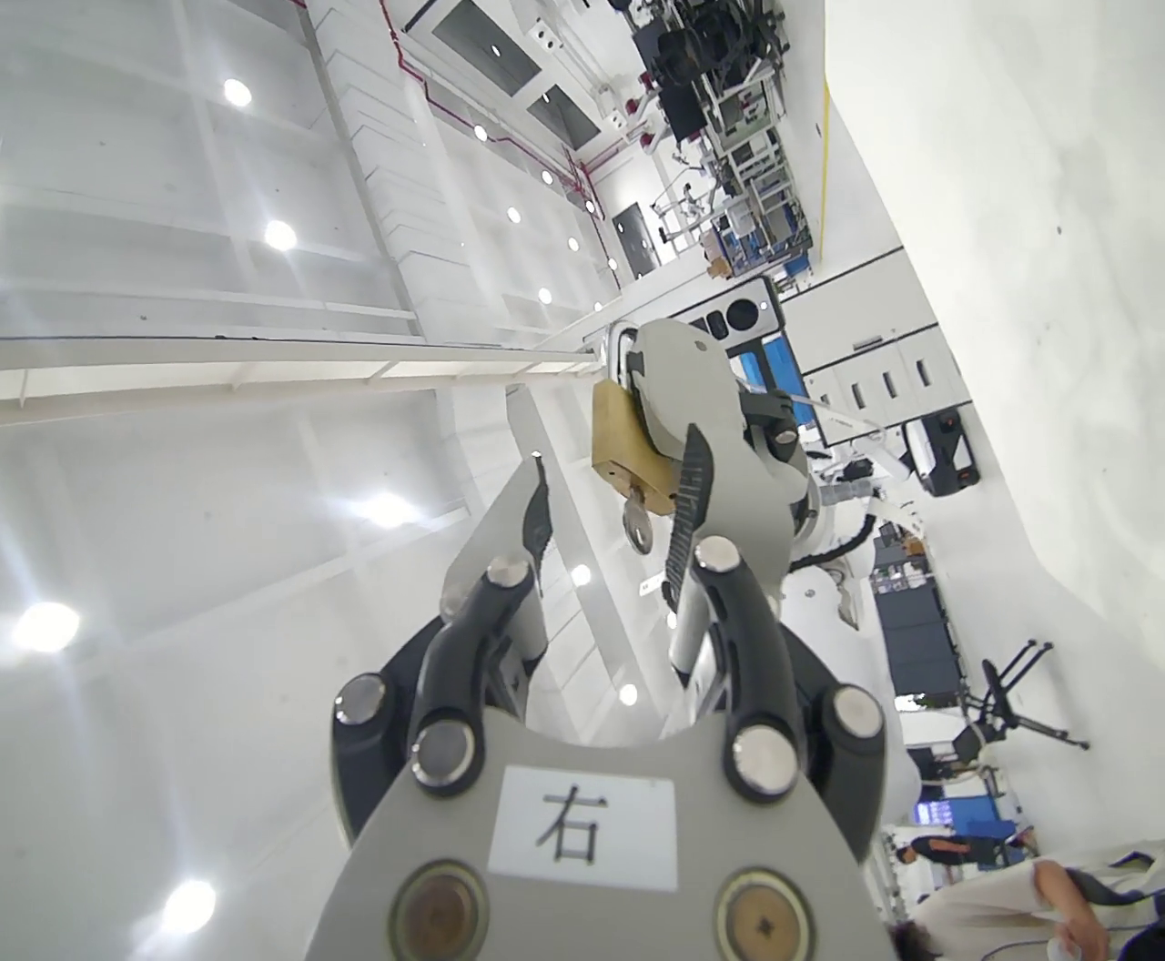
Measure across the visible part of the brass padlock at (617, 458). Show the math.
True size ≈ 2.5 cm
Opposite edges: (597, 472), (649, 438)
Apparent size = √((649 − 597)² + (472 − 438)²) = 62 px
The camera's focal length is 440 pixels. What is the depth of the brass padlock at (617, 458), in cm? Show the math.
Distance from the camera = focal length × true size ÷ apparent size = 440 × 2.5 ÷ 62 = 17.7 cm
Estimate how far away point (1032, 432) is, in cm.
37.4
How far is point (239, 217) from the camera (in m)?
3.102
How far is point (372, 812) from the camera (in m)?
0.065
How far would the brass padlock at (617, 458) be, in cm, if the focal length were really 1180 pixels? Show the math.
Distance from the camera = focal length × true size ÷ apparent size = 1180 × 2.5 ÷ 62 = 47.6 cm
